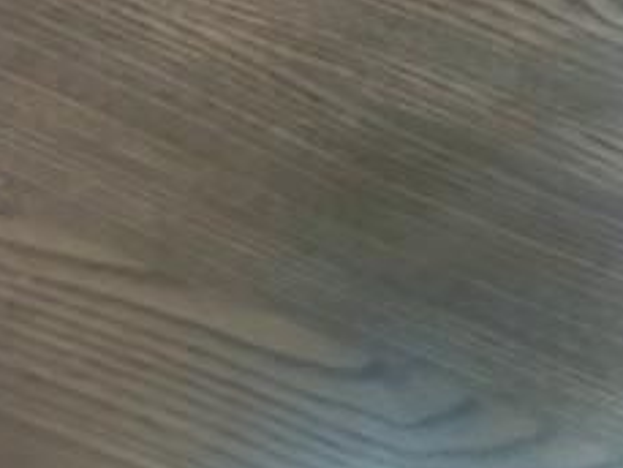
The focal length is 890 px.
What's the camera's distance to the point at 300,126? Answer in a sentence.
Seen from the camera, the point at 300,126 lies at a depth of 0.332 m.
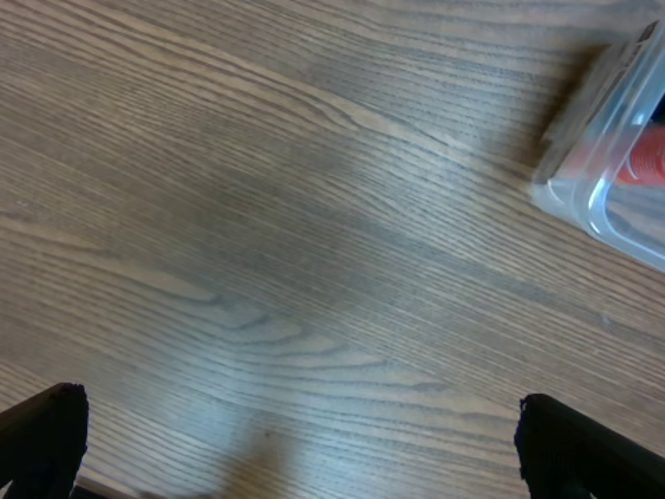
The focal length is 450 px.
What's the camera's distance to the point at 579,383? Answer in a sentence.
Seen from the camera, the point at 579,383 lies at a depth of 0.339 m.
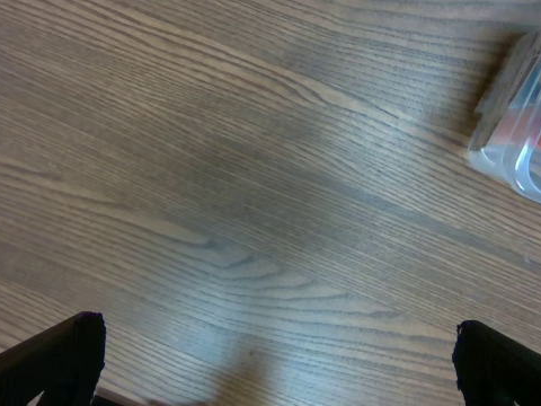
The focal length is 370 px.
What's the camera's distance to the point at 167,182? Answer in a sentence.
Seen from the camera, the point at 167,182 lies at a depth of 0.329 m.
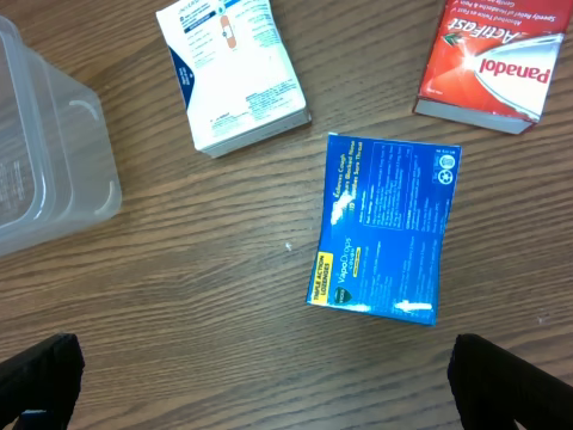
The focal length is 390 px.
What's the camera's distance to the point at 500,238? Answer in a sentence.
Seen from the camera, the point at 500,238 lies at a depth of 0.263 m.
